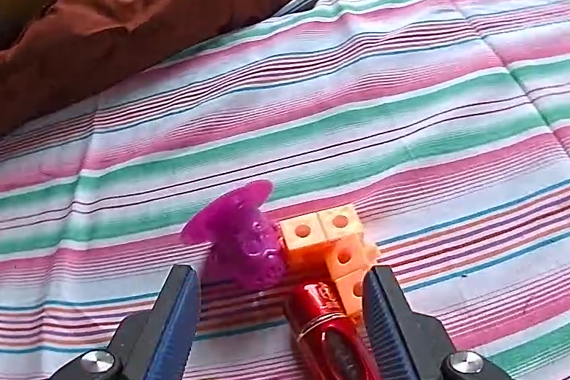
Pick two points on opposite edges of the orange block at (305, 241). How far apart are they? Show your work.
Real span ≈ 2.5 cm
Edges: (299, 217), (311, 265)
Apparent span = √((311 − 299)² + (265 − 217)²) = 49 px
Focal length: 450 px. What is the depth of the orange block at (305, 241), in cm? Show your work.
Distance from the camera = focal length × real span ÷ apparent span = 450 × 2.5 ÷ 49 = 23.0 cm
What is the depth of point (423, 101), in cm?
28.8
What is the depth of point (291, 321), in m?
0.19
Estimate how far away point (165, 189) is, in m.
0.28
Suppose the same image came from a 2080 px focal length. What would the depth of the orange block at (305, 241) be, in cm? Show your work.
Distance from the camera = focal length × real span ÷ apparent span = 2080 × 2.5 ÷ 49 = 106.1 cm
